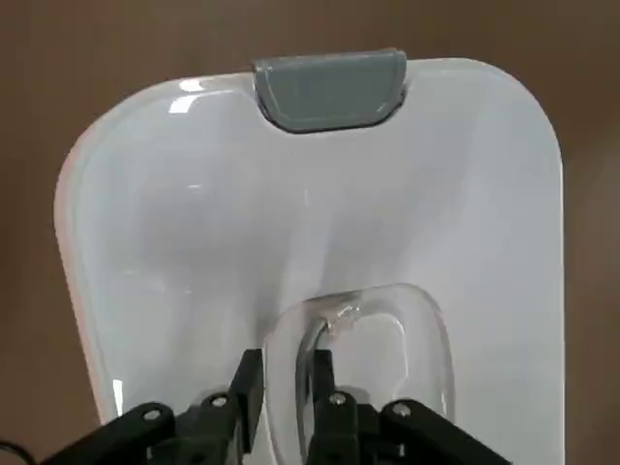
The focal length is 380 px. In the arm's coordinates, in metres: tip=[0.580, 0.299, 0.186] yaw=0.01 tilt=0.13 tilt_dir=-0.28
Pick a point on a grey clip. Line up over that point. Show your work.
Grey clip: at (329, 89)
Spot straight below the gripper: (288, 350)
Error right in the image ≈ 0.019 m
Error up in the image ≈ 0.113 m
Image right, in the arm's axes = (cos(yaw), sin(yaw)) = (cos(0.01), sin(0.01)) = (1.000, 0.010)
Image up, in the arm's axes = (-sin(yaw), cos(yaw)) = (-0.010, 1.000)
Move = error right × image right + error up × image up = 0.019 × (1.000, 0.010) + 0.113 × (-0.010, 1.000) = (0.018, 0.113) m
Target = tip + move = (0.580, 0.299) + (0.018, 0.113) = (0.598, 0.412) m
Length of the move = √(0.018² + 0.113²) = 0.114 m
Already lined up (within 0.02 m)? 0.114 ≥ 0.02, so no
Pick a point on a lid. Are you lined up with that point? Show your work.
Lid: at (320, 194)
Spot straight below the gripper: (288, 350)
Error right in the image ≈ 0.015 m
Error up in the image ≈ 0.070 m
Image right, in the arm's axes = (cos(yaw), sin(yaw)) = (cos(0.01), sin(0.01)) = (1.000, 0.010)
Image up, in the arm's axes = (-sin(yaw), cos(yaw)) = (-0.010, 1.000)
Move = error right × image right + error up × image up = 0.015 × (1.000, 0.010) + 0.070 × (-0.010, 1.000) = (0.014, 0.070) m
Target = tip + move = (0.580, 0.299) + (0.014, 0.070) = (0.594, 0.369) m
Length of the move = √(0.014² + 0.070²) = 0.071 m
Lined up (within 0.02 m)? 0.071 ≥ 0.02, so no
